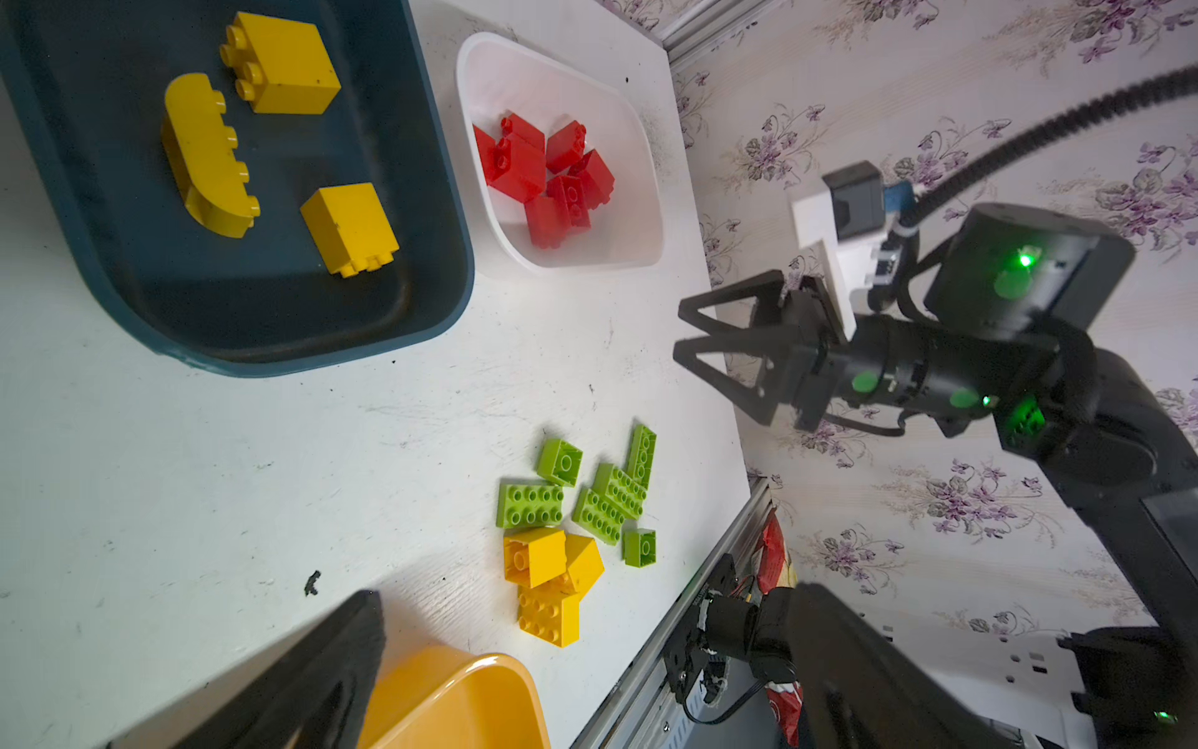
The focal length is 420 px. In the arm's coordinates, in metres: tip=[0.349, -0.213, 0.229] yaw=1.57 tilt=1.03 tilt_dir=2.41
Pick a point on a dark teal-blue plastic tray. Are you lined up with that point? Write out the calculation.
Dark teal-blue plastic tray: at (272, 292)
Where the gripper would land if lowered straight down: (307, 526)
Gap right in the image ≈ -0.034 m
Gap up in the image ≈ 0.120 m
Image right, in the arm's axes = (cos(yaw), sin(yaw)) = (cos(1.57), sin(1.57)) = (0.001, 1.000)
Image up, in the arm's axes = (-sin(yaw), cos(yaw)) = (-1.000, 0.001)
Move = gap right × image right + gap up × image up = -0.034 × (0.001, 1.000) + 0.120 × (-1.000, 0.001) = (-0.120, -0.034) m
Goal = tip + move = (0.349, -0.213) + (-0.120, -0.034) = (0.229, -0.247) m
Distance to move = √((-0.120)² + (-0.034)²) = 0.125 m
Lined up (within 0.02 m)? 0.125 ≥ 0.02, so no
